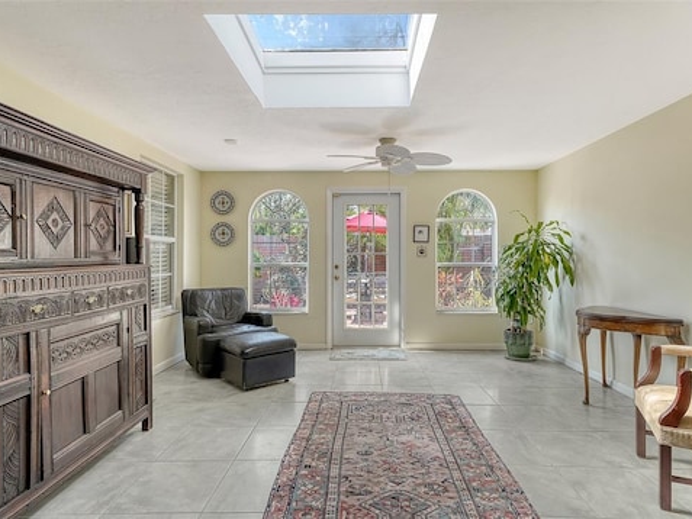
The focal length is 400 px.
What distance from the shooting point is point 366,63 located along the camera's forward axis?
9.61ft

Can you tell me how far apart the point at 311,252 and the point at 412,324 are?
1.64 m

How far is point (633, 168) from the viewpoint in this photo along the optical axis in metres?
3.32

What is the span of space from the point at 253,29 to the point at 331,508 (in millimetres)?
2778

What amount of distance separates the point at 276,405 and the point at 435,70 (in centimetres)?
274

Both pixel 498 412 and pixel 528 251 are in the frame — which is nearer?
pixel 498 412

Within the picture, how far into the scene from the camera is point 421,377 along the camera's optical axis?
404cm

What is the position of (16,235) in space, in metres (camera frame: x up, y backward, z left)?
(0.12, -2.11, 1.65)

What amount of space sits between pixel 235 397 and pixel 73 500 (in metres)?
1.50

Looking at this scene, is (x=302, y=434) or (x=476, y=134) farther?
(x=476, y=134)

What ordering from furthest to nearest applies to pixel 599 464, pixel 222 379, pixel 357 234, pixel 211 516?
1. pixel 357 234
2. pixel 222 379
3. pixel 599 464
4. pixel 211 516

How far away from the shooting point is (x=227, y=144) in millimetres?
4025

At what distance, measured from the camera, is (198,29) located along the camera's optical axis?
2000 mm

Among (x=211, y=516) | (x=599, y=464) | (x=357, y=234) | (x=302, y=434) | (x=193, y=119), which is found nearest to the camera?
(x=211, y=516)

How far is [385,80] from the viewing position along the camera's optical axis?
2.91 metres

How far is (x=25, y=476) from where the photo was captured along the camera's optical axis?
1892mm

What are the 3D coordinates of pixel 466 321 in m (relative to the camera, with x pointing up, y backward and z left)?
(-0.81, -5.25, -1.61)

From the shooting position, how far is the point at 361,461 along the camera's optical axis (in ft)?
7.79

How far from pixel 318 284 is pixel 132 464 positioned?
3184 millimetres

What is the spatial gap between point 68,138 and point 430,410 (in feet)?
9.65

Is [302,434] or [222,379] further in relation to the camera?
[222,379]

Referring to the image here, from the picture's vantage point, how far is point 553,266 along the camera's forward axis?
432 cm

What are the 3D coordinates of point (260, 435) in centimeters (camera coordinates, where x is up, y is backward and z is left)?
(-120, -276, 57)
